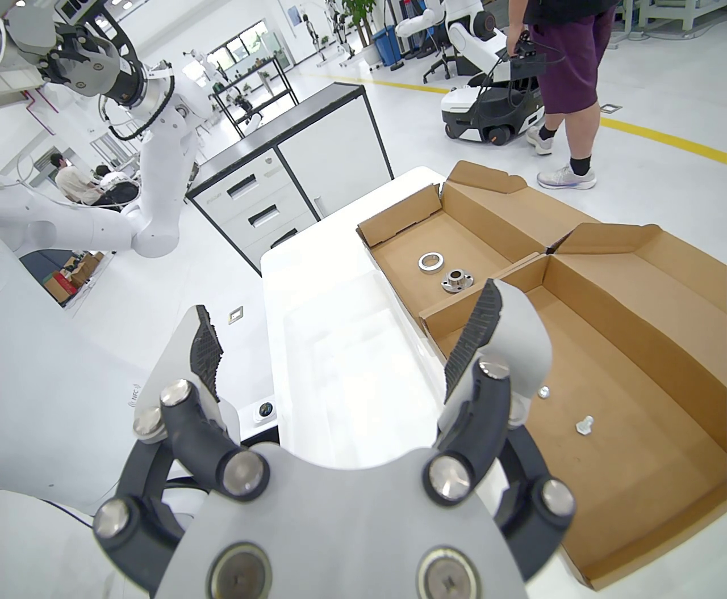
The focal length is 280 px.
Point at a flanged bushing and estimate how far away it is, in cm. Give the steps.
Position in the image: (454, 282)
Edges: (443, 288), (469, 274)
Apparent size = sqrt((469 - 443)^2 + (288 - 274)^2) = 30 px
Actual size: about 5.5 cm
Depth = focal length * actual size / apparent size = 280 * 5.5 / 30 = 51.3 cm
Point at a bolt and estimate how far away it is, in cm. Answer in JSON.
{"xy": [585, 425], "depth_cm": 30.0}
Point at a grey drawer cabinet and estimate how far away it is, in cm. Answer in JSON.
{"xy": [296, 186], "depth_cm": 106.3}
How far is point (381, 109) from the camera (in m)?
3.378
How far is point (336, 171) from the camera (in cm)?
107.2
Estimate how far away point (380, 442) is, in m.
0.386
